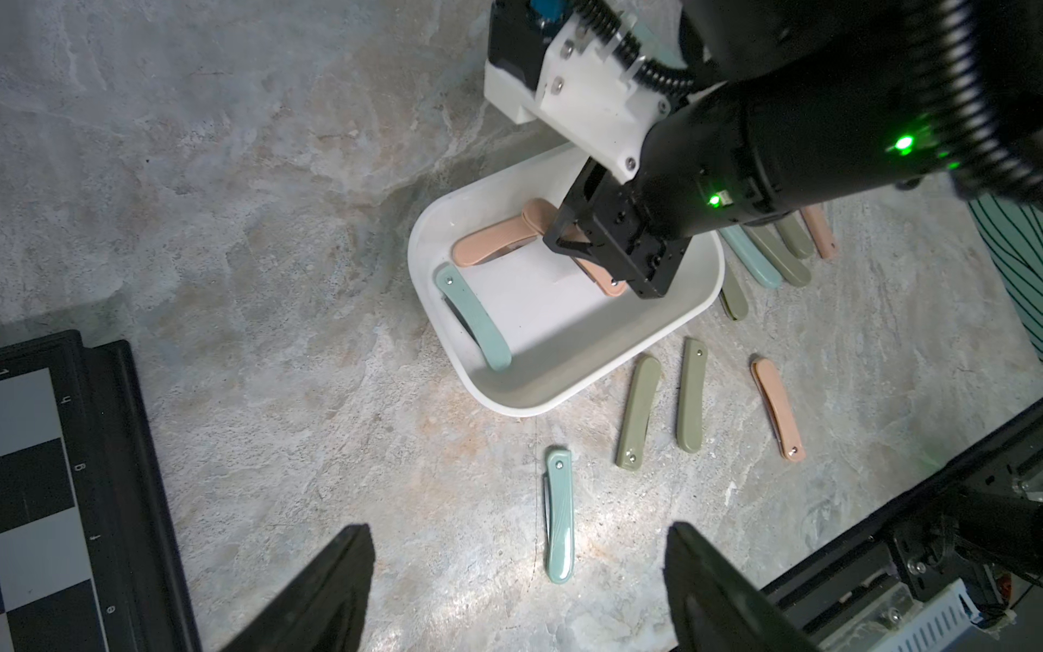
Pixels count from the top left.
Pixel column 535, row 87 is 17.3 cm above the table.
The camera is 31.3 cm above the table.
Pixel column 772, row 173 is 20.6 cm above the table.
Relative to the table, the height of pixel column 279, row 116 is 0.0 cm.
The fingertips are 21.3 cm off the table.
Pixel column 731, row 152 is 19.8 cm above the table.
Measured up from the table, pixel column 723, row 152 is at 19.6 cm.
